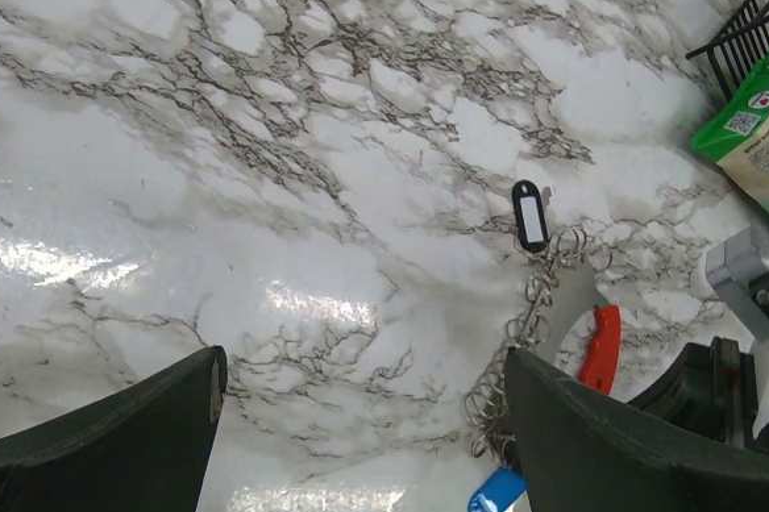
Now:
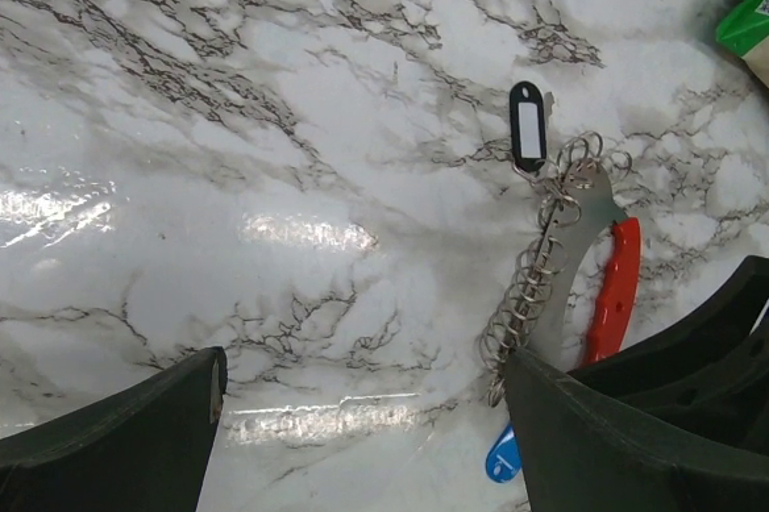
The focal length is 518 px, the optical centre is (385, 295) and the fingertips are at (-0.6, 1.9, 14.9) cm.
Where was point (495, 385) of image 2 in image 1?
[479, 437]
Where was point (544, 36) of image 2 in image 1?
[543, 136]
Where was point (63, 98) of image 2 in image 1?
[173, 160]
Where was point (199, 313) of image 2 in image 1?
[251, 331]
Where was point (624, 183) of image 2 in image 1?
[613, 261]
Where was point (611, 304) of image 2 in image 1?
[592, 379]
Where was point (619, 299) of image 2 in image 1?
[599, 375]
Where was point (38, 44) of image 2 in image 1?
[162, 121]
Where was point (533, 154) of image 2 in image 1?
[534, 239]
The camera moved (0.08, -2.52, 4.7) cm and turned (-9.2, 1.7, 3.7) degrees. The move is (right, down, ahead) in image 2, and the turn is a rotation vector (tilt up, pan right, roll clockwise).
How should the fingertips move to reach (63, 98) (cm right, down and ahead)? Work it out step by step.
Same point in image 1: (173, 160)
Lens distortion: small
With the camera's turn undone = (173, 160) rotated by (9.2, -1.7, -3.7) degrees = (131, 80)
Shift in x = 131 - 63 = 68 px
Pixels from centre = 131 - 385 = -254 px
Depth = (focal length · move right - pixels from centre · move ahead) / shift = (518 · 0.08 - (-254) · 4.7) / 68 = (41.44 - (-1193.8)) / 68 = 1235.24 / 68 = 18.2 cm
Right of the camera ≈ -11.5 cm
Down from the camera ≈ -7.0 cm
Offset = (right, down, depth) - fingertips = (-11.5, -7.0, 18.2) - (-0.6, 1.9, 14.9) = (-10.9, -8.9, 3.3) cm
Between the fingers? no
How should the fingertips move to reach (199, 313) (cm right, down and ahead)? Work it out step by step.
Same point in image 1: (251, 331)
Lens distortion: small
With the camera's turn undone = (251, 331) rotated by (9.2, -1.7, -3.7) degrees = (234, 257)
Shift in y = 257 - 313 = -56 px
Pixels from centre = 257 - 295 = -38 px
Depth = (focal length · move down - pixels from centre · move ahead) / shift = (518 · (-2.52) - (-38) · 4.7) / (-56) = (-1305.36 - (-178.6)) / (-56) = -1126.76 / (-56) = 20.1 cm
Right of the camera = (x - centre x) · depth / focal length = (199 - 385) · 20.1 / 518 = -7.2 cm
Down from the camera = (y - centre y) · depth / focal length = (313 - 295) · 20.1 / 518 = 0.7 cm
Offset = (right, down, depth) - fingertips = (-7.2, 0.7, 20.1) - (-0.6, 1.9, 14.9) = (-6.6, -1.2, 5.2) cm
Between the fingers? no
